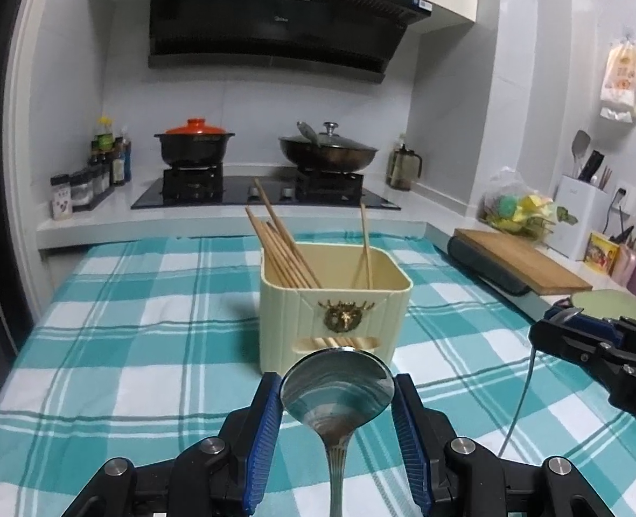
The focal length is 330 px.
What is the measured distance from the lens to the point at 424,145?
1.246 metres

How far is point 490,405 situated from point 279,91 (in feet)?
4.042

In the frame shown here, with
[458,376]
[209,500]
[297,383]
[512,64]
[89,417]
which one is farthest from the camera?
[512,64]

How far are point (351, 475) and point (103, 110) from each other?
1363mm

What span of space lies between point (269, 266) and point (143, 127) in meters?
1.048

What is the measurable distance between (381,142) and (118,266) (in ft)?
3.789

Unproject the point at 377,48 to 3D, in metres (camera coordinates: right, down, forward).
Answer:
(0.206, -0.787, 1.042)

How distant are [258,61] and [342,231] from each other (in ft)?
2.430

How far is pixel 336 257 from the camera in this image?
1.451 feet

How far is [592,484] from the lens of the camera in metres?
0.209

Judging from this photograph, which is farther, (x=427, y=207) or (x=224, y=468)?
(x=427, y=207)

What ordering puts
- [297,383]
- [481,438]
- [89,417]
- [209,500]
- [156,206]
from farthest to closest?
[156,206] > [481,438] > [89,417] > [297,383] > [209,500]

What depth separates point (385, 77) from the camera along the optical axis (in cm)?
125.0

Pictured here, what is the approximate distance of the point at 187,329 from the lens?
1.403ft

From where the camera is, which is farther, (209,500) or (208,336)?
(208,336)

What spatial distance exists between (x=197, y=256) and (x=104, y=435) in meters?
0.442

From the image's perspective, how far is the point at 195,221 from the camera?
2.340 feet

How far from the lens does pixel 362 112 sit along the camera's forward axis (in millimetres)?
1293

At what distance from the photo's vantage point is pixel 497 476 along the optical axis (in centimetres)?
5.7

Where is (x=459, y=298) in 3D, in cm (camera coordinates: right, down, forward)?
(27.5, 7.2, 60.2)

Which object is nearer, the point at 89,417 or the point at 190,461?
the point at 190,461

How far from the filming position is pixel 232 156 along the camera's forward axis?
1234 mm

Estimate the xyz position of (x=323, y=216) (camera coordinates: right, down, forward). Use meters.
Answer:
(0.013, -0.101, 0.802)
